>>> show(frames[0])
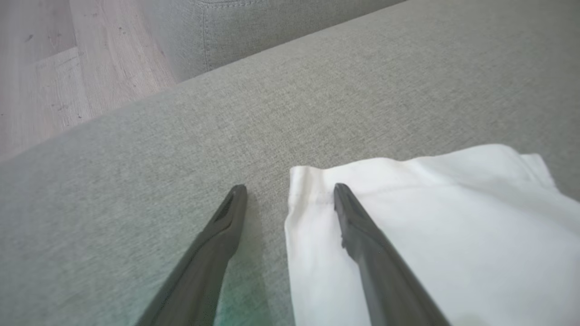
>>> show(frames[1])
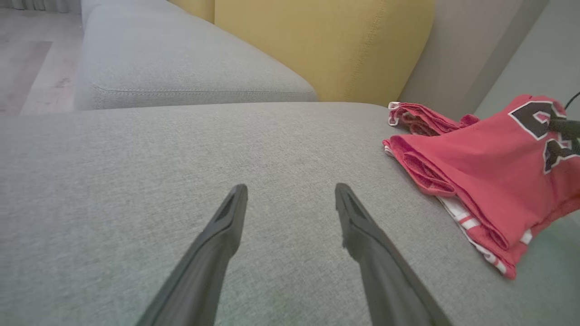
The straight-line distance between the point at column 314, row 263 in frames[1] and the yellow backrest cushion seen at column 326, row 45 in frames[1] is 0.689 meters.
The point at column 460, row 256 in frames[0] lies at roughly 0.085 meters from the camera.
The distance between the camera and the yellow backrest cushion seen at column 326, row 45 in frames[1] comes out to 0.658 meters.
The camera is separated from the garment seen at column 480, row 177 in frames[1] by 0.234 meters.
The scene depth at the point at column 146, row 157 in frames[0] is 0.116 meters.
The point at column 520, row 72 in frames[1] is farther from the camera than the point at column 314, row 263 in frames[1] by 0.524 meters.
